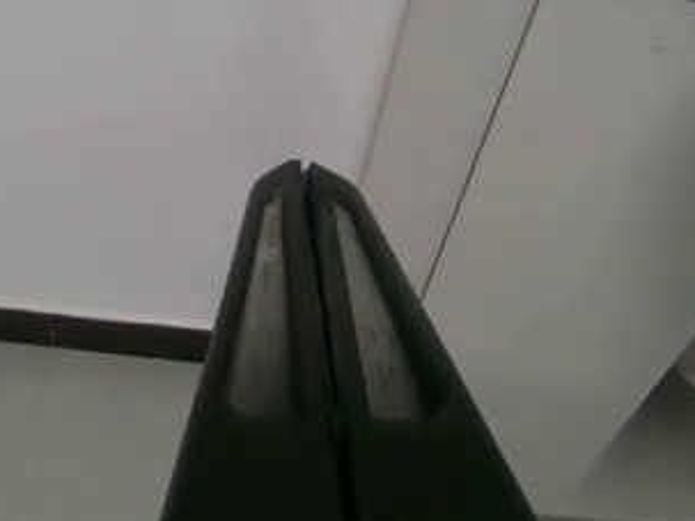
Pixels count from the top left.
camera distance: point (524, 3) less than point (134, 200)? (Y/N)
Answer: Y.
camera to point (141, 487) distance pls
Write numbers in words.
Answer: Thirty-seven inches.
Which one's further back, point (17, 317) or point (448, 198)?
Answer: Point (17, 317).
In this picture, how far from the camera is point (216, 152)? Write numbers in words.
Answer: Thirty-three inches.
